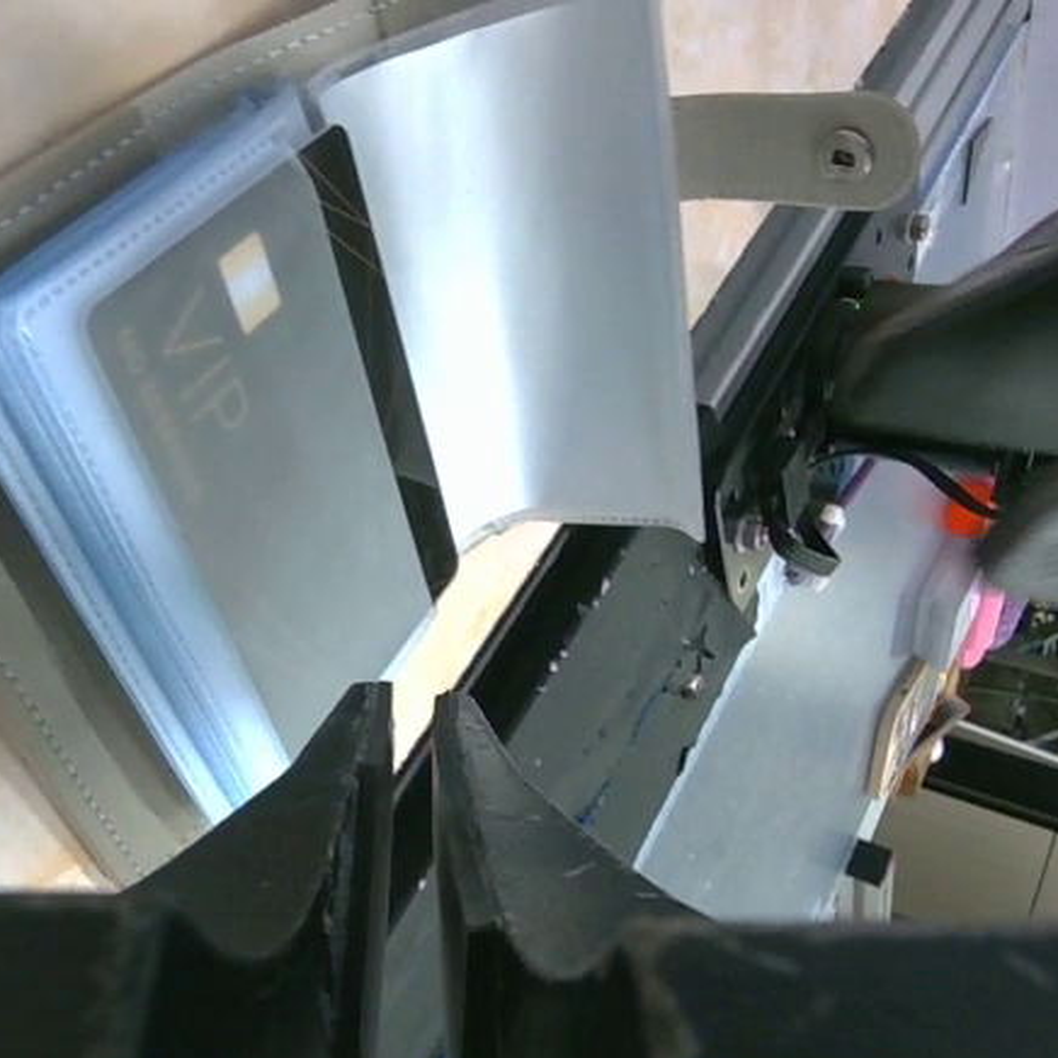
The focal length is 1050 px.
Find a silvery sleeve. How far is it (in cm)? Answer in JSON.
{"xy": [549, 268], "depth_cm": 17.3}
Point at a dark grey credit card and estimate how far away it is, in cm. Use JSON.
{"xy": [258, 462], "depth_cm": 14.8}
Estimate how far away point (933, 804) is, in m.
4.329
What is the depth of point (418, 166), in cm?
15.6
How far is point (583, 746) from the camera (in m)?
0.309
